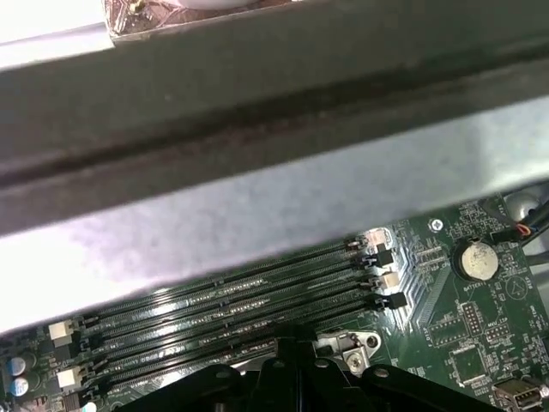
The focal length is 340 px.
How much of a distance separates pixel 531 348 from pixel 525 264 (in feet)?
0.143

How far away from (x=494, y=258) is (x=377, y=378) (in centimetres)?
11.6

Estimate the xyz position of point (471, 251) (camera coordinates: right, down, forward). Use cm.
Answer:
(10.3, 2.2, 17.6)

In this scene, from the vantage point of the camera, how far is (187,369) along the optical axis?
0.539 feet

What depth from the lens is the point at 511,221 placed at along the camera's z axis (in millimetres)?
171

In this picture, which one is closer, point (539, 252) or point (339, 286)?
point (339, 286)

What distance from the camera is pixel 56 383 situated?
0.160 m

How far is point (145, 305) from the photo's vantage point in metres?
0.166

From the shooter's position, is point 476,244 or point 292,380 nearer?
point 292,380

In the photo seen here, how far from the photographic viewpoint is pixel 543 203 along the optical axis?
0.203 m

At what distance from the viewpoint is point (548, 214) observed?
19.7cm

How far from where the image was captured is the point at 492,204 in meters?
0.188

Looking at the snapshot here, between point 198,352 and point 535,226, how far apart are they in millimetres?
202

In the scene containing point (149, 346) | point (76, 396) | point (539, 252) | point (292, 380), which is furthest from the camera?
point (539, 252)

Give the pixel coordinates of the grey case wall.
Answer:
(274, 172)

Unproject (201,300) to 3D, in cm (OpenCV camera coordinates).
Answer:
(-3.6, 4.5, 16.8)

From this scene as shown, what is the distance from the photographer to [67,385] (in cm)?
14.4

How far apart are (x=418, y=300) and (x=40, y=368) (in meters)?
0.190
